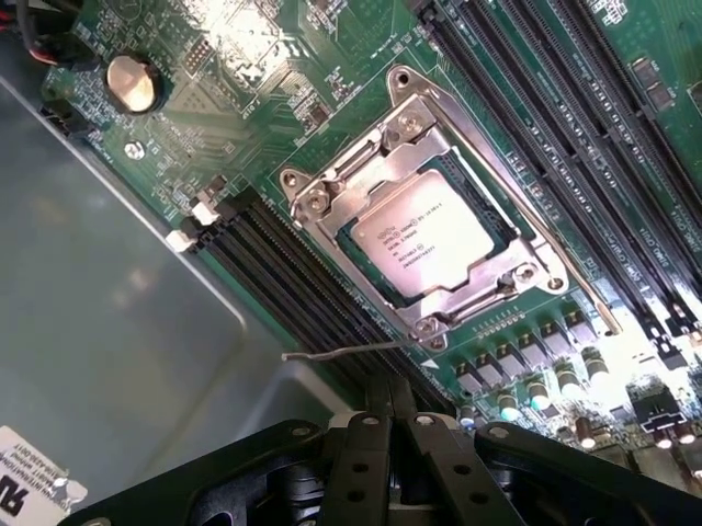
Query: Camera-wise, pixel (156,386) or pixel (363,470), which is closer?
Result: Pixel (363,470).
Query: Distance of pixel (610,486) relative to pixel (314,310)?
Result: 5.3 inches.
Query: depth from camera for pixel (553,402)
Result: 7.6 inches.
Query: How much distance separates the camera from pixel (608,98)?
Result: 5.1 inches.
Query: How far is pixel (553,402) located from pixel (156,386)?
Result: 6.6 inches.
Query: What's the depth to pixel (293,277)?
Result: 7.3 inches.
